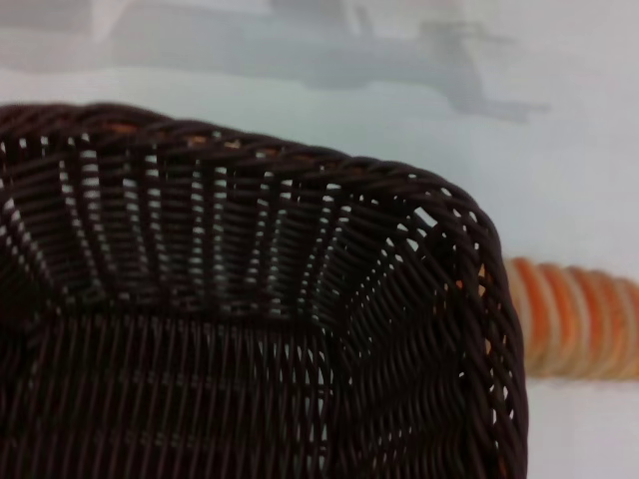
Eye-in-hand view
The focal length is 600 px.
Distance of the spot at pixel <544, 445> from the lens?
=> 307 millimetres.
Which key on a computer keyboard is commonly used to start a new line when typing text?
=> The Enter key
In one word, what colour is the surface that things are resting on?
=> White
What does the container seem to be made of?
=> Wicker or woven rattan-like strands
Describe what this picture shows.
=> A dark brown woven basket, seen from above and looking empty, is on a pale surface, with a ridged orange and cream object partly hidden behind it and a blurry grey shadow at the top.
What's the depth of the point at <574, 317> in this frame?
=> 290 millimetres.
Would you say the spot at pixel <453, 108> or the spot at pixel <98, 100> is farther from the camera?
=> The spot at pixel <453, 108>.
